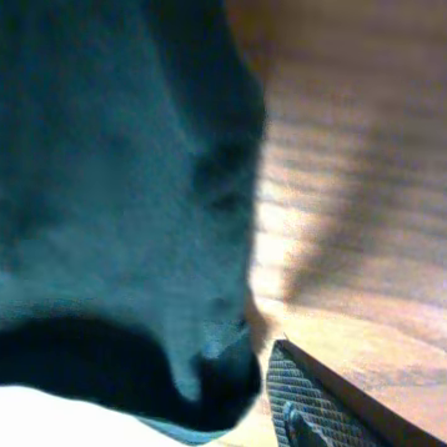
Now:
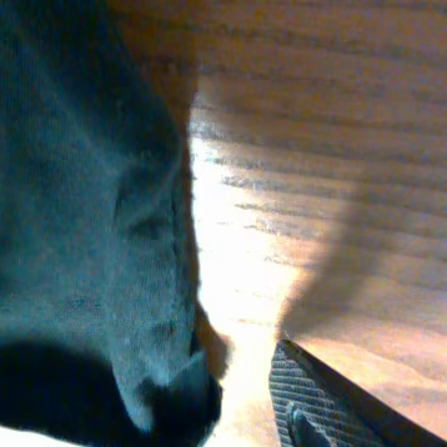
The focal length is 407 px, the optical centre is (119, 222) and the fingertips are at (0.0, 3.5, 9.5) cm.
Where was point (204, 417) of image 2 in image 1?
[246, 390]
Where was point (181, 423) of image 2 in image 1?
[226, 395]
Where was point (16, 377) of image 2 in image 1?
[63, 348]
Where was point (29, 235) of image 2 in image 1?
[91, 209]
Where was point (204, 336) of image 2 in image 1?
[249, 312]
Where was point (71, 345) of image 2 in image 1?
[120, 319]
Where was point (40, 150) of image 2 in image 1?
[116, 125]
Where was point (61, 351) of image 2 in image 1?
[109, 325]
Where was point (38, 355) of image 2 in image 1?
[83, 328]
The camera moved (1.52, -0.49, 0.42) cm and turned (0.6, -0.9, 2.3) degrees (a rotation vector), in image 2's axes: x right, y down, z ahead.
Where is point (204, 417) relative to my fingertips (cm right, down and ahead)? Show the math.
In image 1: (246, 390)
Lens distortion: small
Without the rotation = (246, 390) rotated by (-0.6, 0.9, -2.3) degrees = (260, 390)
Parallax in x = 260 - 204 = 56 px
Pixels from centre = 260 - 119 = 141 px
Depth = (focal length · move right - pixels from centre · move ahead) / parallax = (407 · 1.52 - 141 · 0.42) / 56 = (618.64 - 59.22) / 56 = 559.42 / 56 = 10.0 cm
Right of the camera = (x - centre x) · depth / focal length = (204 - 119) · 10.0 / 407 = 2.1 cm
Down from the camera = (y - centre y) · depth / focal length = (417 - 222) · 10.0 / 407 = 4.8 cm
Offset = (right, down, depth) - fingertips = (2.1, 4.8, 10.0) - (0.0, 3.5, 9.5) = (2.1, 1.3, 0.5) cm
Would closing now pinch that exact spot? maybe
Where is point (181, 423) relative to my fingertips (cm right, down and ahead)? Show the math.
In image 1: (226, 395)
Lens distortion: small
Without the rotation = (226, 395) rotated by (-0.6, 0.9, -2.3) degrees = (240, 396)
Parallax in x = 240 - 181 = 59 px
Pixels from centre = 240 - 119 = 121 px
Depth = (focal length · move right - pixels from centre · move ahead) / parallax = (407 · 1.52 - 121 · 0.42) / 59 = (618.64 - 50.82) / 59 = 567.82 / 59 = 9.6 cm
Right of the camera = (x - centre x) · depth / focal length = (181 - 119) · 9.6 / 407 = 1.5 cm
Down from the camera = (y - centre y) · depth / focal length = (423 - 222) · 9.6 / 407 = 4.7 cm
Offset = (right, down, depth) - fingertips = (1.5, 4.7, 9.6) - (0.0, 3.5, 9.5) = (1.5, 1.2, 0.1) cm
Would closing now pinch that exact spot? maybe
